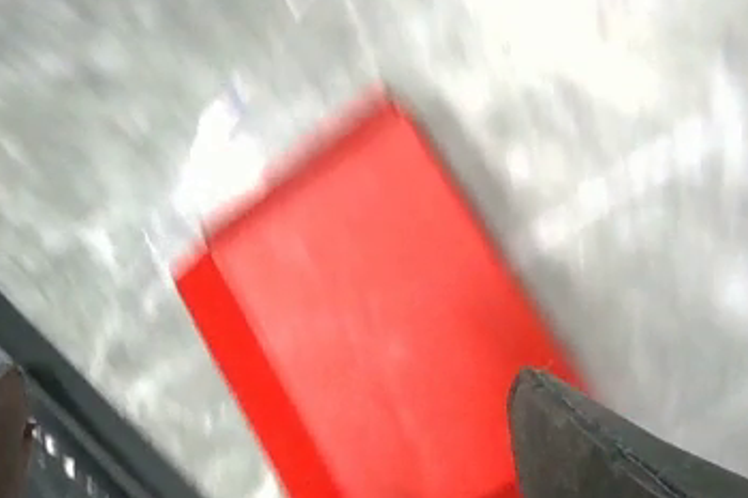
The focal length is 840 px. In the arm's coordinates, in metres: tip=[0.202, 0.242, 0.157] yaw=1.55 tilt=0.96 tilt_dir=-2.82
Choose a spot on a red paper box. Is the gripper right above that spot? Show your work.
Red paper box: pixel (368, 325)
Spot straight below the gripper: (453, 347)
Error right in the picture ~ -0.027 m
Error up in the picture ~ 0.006 m
Picture right, in the arm's axes = (cos(yaw), sin(yaw)) = (cos(1.55), sin(1.55)) = (0.021, 1.000)
Picture up, in the arm's axes = (-sin(yaw), cos(yaw)) = (-1.000, 0.021)
Move = error right * picture right + error up * picture up = -0.027 * (0.021, 1.000) + 0.006 * (-1.000, 0.021) = (-0.007, -0.027) m
Target = tip + move = (0.202, 0.242) + (-0.007, -0.027) = (0.195, 0.215) m
Distance to move = sqrt((-0.007)**2 + (-0.027)**2) = 0.028 m
Lined up (within 0.02 m)? 0.028 >= 0.02, so no
